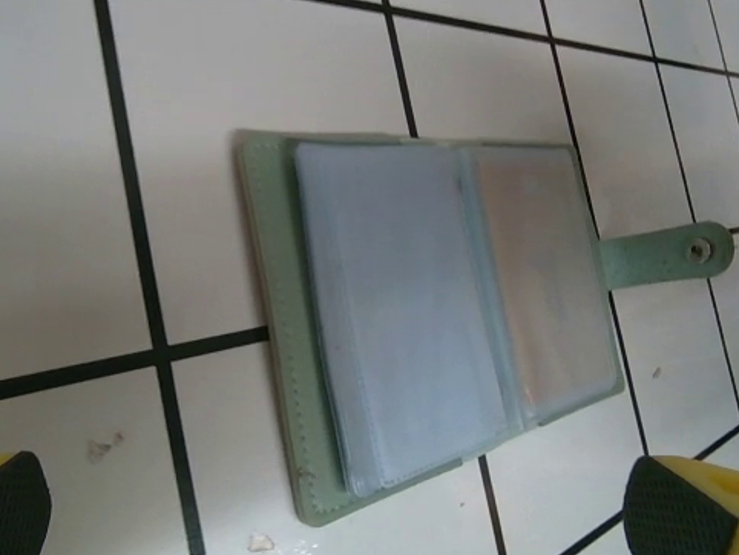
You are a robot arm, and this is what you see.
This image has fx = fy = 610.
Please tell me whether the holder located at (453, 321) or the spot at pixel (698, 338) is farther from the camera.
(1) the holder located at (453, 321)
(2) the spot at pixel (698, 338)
2
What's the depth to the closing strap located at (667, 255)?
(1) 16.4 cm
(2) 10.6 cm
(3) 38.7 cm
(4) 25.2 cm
4
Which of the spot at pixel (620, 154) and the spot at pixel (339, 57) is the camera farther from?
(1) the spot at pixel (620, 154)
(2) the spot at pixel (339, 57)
1
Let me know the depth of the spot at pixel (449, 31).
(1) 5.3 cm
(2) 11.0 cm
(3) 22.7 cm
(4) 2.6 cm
3
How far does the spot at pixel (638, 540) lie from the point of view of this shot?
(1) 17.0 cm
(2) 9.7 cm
2
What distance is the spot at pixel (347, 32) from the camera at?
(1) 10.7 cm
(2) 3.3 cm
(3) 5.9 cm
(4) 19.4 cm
4
